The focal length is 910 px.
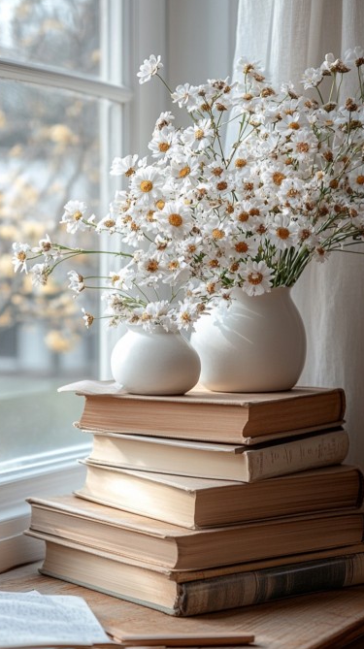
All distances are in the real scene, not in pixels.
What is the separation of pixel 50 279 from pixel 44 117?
0.24 m

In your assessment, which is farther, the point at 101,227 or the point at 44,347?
the point at 44,347

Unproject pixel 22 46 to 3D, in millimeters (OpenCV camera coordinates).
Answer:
(-232, -407, 1324)

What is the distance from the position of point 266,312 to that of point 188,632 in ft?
1.39

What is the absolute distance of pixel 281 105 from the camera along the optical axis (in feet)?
3.98

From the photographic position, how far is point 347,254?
1328 mm

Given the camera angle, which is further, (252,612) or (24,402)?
(24,402)

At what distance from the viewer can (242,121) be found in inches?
46.7

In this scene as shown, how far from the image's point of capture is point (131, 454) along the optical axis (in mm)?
1180

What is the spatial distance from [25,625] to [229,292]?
1.50 ft

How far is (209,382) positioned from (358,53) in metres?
0.47

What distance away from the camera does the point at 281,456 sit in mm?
1135

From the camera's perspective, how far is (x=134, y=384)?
3.85 feet

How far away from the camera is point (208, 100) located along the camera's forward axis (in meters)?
1.17

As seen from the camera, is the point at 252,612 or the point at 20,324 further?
the point at 20,324

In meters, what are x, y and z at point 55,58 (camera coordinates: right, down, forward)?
(-0.19, -0.41, 1.38)

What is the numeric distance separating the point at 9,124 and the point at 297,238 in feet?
1.54

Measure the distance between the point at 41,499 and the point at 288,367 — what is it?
1.23 ft

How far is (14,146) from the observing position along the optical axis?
1320 millimetres

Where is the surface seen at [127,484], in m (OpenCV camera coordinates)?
(-0.07, 0.21, 1.17)

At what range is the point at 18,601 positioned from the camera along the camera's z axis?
3.22 ft
